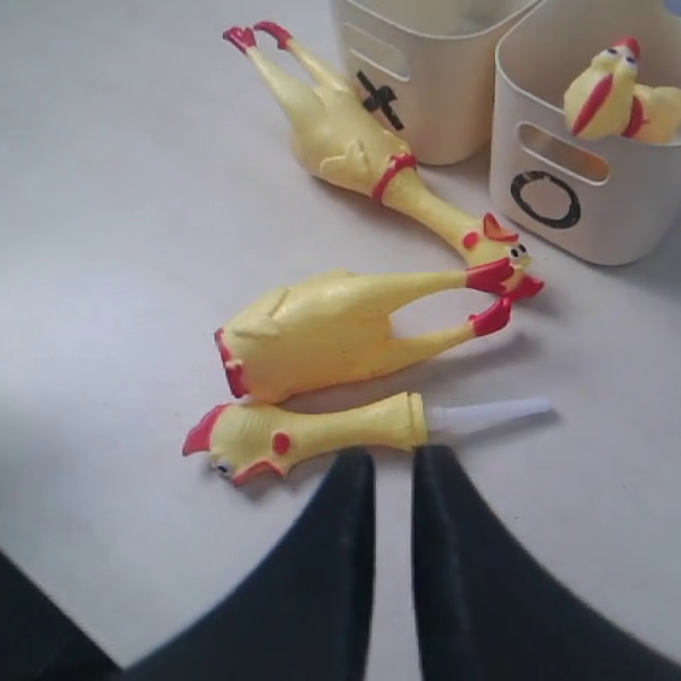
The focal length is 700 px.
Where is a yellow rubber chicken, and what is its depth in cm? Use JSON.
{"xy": [341, 142], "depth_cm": 59.1}
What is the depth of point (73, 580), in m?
0.453
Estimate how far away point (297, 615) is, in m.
0.070
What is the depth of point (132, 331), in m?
0.563
